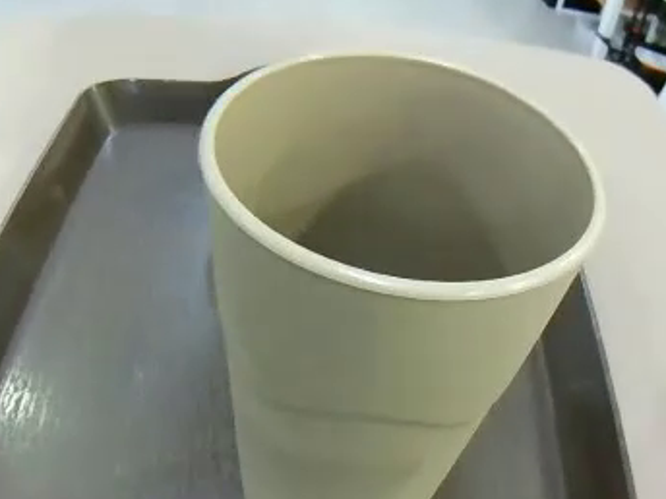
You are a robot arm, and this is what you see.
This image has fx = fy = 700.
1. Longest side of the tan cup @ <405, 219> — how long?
Approximately 119 mm
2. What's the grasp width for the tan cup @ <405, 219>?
Approximately 75 mm
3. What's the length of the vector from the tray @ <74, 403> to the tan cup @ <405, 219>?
Approximately 166 mm
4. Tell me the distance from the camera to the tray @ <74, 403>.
Approximately 288 mm
